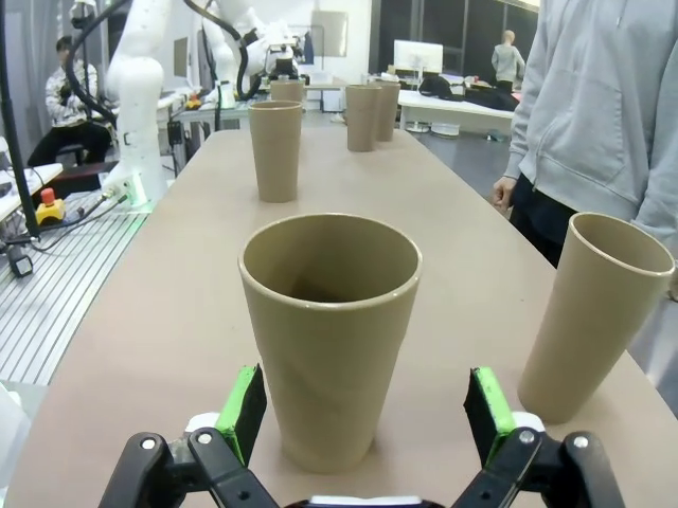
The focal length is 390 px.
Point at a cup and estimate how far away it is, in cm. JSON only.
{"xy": [331, 279], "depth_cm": 23.8}
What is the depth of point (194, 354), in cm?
33.4
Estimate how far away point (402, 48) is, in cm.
463.6
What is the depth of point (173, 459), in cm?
9.2
